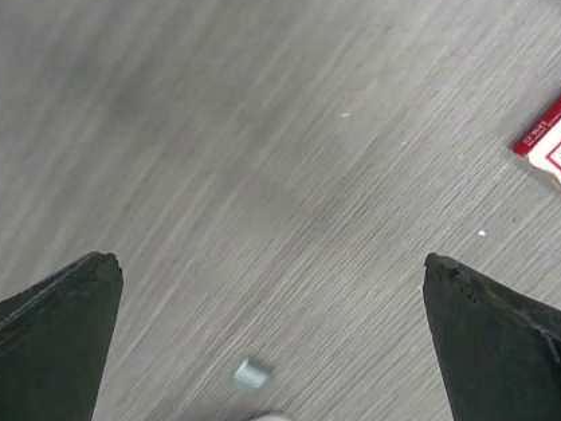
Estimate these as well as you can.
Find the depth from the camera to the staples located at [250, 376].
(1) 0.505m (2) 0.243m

2

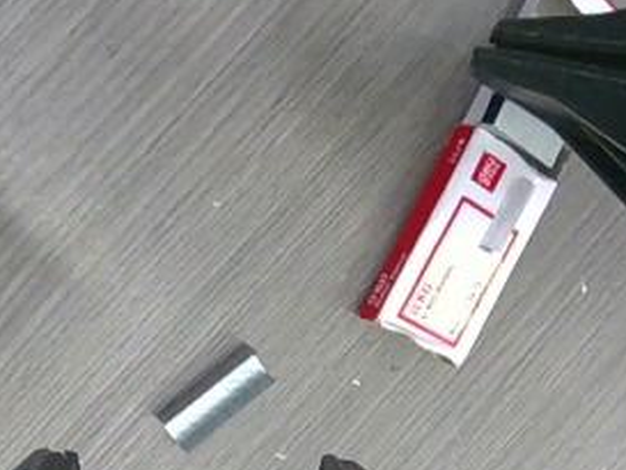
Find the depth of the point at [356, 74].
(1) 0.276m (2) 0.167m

1

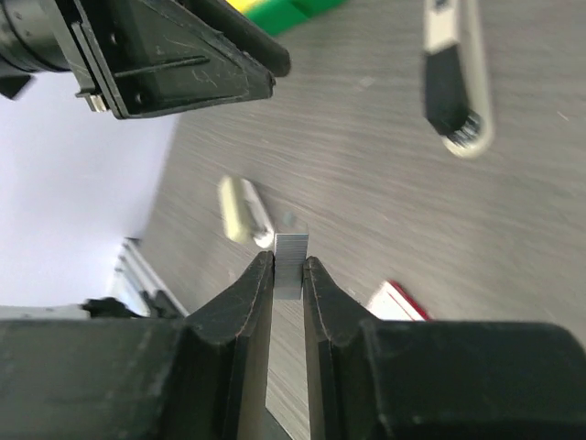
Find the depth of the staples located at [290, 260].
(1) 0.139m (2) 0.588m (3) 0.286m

1

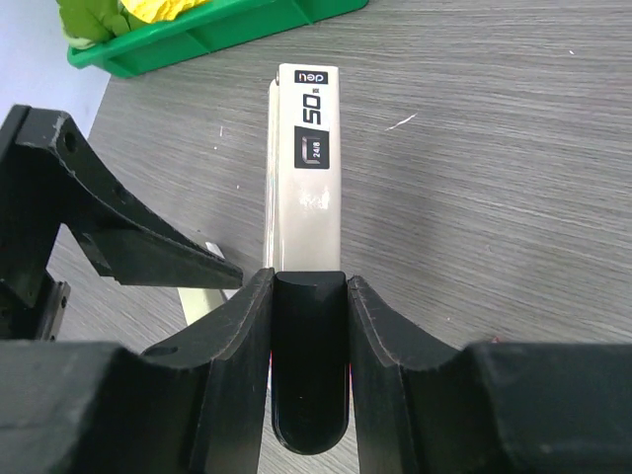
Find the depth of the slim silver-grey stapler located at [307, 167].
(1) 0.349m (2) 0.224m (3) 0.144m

3

